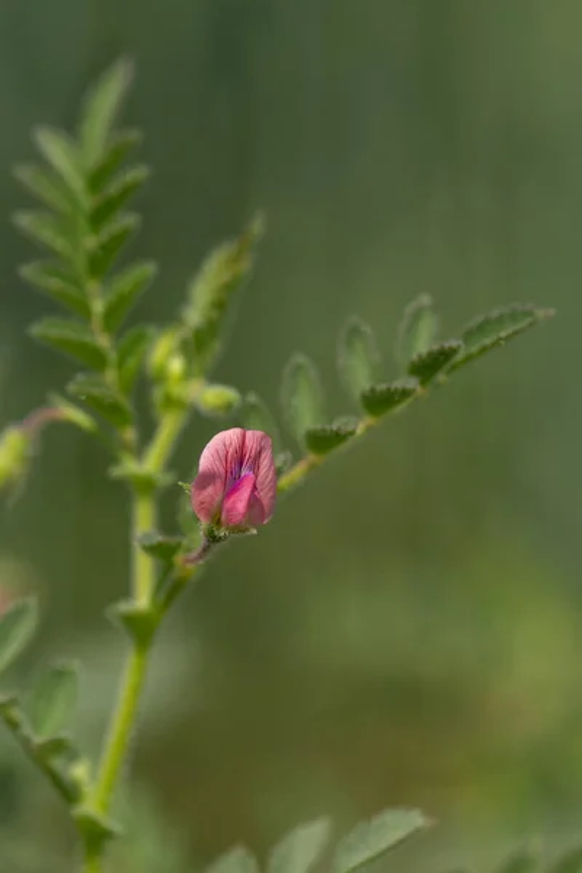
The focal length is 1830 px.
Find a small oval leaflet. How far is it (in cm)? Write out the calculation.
Pixel: (498, 329)
Opposite edges: (450, 367), (552, 310)
Span in pixels = √((552 − 450)² + (367 − 310)²) = 117 px
Actual span ≈ 1.2 cm
Distance = focal length × actual span ÷ span in pixels = 1830 × 1.2 ÷ 117 = 18.8 cm
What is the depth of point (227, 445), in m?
0.164
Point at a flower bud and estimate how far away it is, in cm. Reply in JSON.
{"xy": [236, 480], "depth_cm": 16.7}
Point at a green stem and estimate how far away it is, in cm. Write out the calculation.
Pixel: (121, 728)
Opposite edges: (99, 811), (141, 646)
Span in pixels = √((141 − 99)² + (811 − 646)²) = 170 px
Actual span ≈ 1.8 cm
Distance = focal length × actual span ÷ span in pixels = 1830 × 1.8 ÷ 170 = 19.4 cm
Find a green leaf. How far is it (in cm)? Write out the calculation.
Pixel: (217, 294)
Opposite edges: (197, 370), (255, 220)
Span in pixels = √((255 − 197)² + (370 − 220)²) = 161 px
Actual span ≈ 1.8 cm
Distance = focal length × actual span ÷ span in pixels = 1830 × 1.8 ÷ 161 = 20.5 cm
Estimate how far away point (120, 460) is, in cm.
21.0
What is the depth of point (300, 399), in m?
0.205
